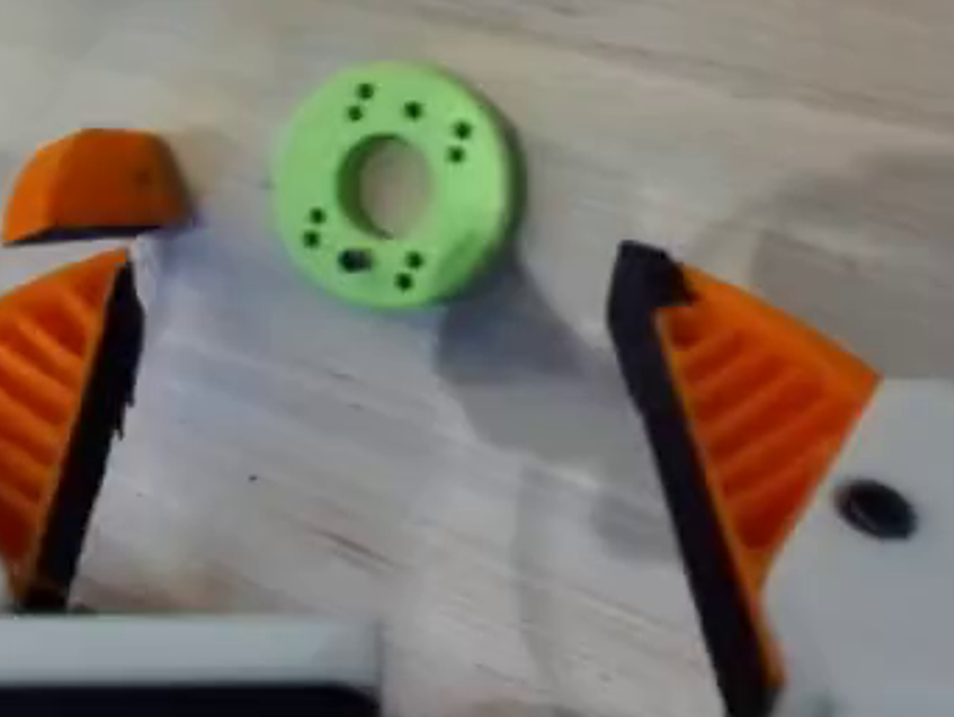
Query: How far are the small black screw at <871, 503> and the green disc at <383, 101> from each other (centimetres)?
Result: approx. 26.0 centimetres
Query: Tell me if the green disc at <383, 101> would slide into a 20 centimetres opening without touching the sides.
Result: yep
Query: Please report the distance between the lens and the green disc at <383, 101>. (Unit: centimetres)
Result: approx. 35.9 centimetres
